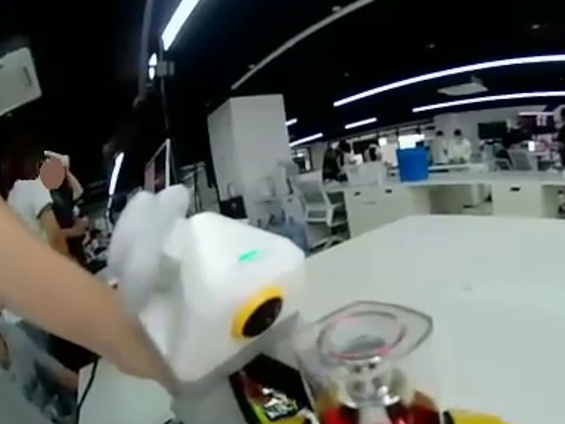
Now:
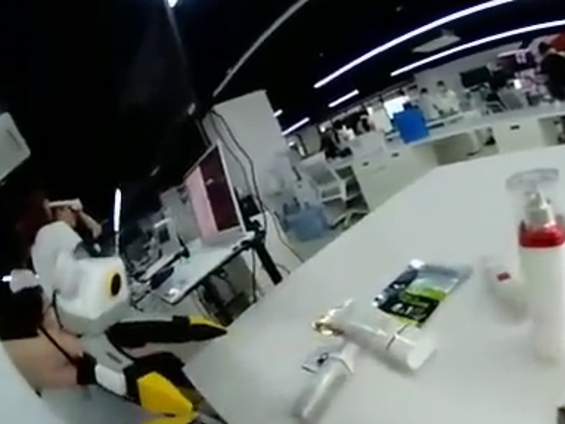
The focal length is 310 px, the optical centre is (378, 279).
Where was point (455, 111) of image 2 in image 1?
[463, 160]
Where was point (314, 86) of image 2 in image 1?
[334, 104]
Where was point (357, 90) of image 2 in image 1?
[376, 118]
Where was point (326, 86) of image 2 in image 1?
[346, 106]
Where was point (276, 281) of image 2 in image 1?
hidden
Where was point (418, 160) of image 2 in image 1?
[409, 201]
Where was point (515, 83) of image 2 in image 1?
[529, 145]
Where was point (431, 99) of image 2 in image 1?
[444, 143]
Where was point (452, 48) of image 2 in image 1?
[476, 97]
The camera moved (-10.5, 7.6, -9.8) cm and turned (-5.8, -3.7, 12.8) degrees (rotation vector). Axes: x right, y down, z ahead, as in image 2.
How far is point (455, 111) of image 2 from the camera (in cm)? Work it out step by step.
Same point in image 1: (463, 160)
Lens distortion: too large to triangulate
Depth by eye: about 495.1 cm
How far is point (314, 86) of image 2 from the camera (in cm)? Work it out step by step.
Same point in image 1: (334, 104)
Lens distortion: too large to triangulate
Depth by eye: about 477.8 cm
